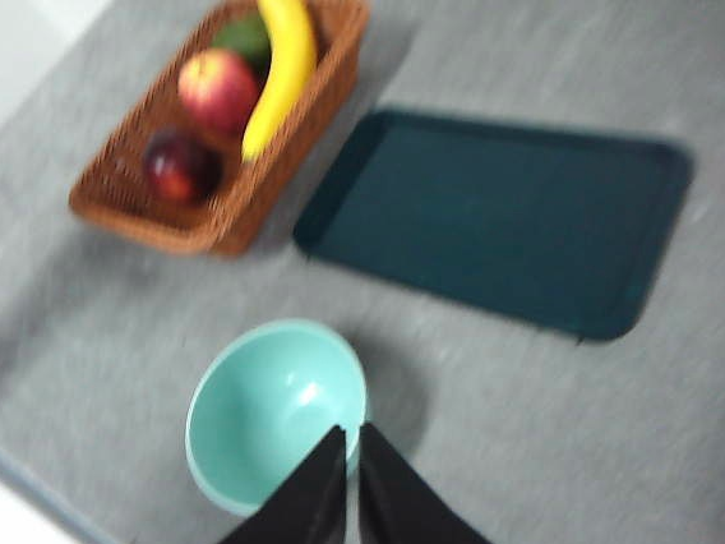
What lateral offset do the fingertips have to make up to be aligned with the plum at 180,167 (mm)?

Left by 146 mm.

Is the fingertip distance to the brown wicker basket at 218,221 shorter than 560 mm?

Yes.

Measure the gap from the fingertips to the teal bowl at 273,411. Give it in mm.

Approx. 283 mm.

Teleop check — nudging the hand 200 mm forward, would it still be short of the plum at 180,167?

Yes.

from the fingertips, is the flat dark tray at 499,217 under 200 mm away

No.

